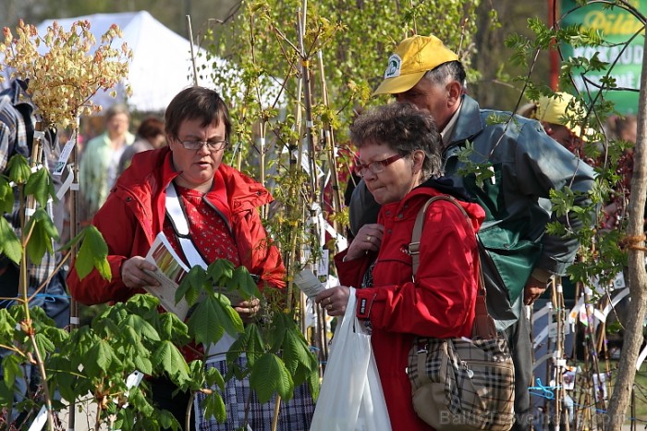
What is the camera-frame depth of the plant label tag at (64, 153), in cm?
673.8
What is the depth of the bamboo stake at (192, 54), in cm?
818.5
